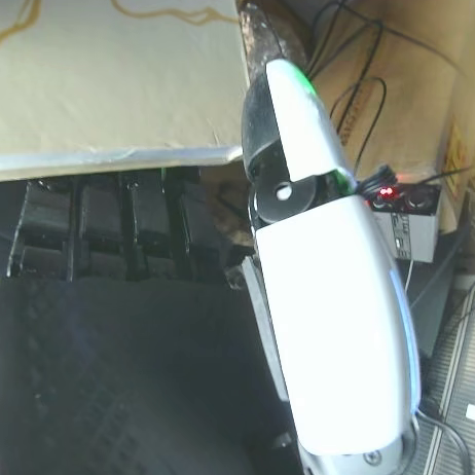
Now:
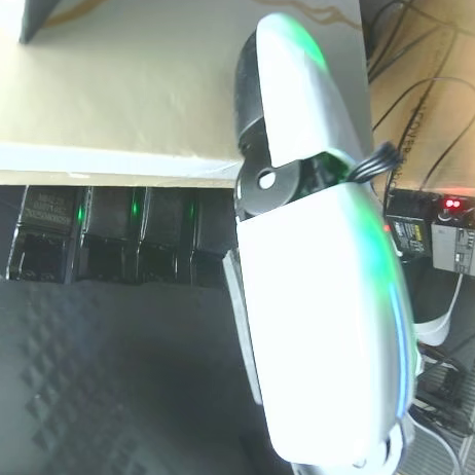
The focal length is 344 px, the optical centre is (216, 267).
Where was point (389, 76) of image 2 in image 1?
[326, 75]
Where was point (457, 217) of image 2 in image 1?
[390, 203]
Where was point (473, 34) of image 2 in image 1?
[397, 32]
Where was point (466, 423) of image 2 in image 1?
[436, 409]
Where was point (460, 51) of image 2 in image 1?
[387, 48]
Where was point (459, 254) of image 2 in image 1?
[398, 239]
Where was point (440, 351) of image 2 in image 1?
hidden
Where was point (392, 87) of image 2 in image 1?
[329, 85]
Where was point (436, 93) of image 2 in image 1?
[367, 88]
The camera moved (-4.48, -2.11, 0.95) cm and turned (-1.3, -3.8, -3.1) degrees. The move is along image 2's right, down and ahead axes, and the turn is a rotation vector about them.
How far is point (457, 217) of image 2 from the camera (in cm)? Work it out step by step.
Same point in image 1: (390, 203)
Lens distortion: too large to triangulate
Estimated depth: about 48.8 cm
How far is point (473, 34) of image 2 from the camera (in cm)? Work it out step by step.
Same point in image 1: (397, 32)
Lens distortion: too large to triangulate
Estimated depth: about 52.6 cm
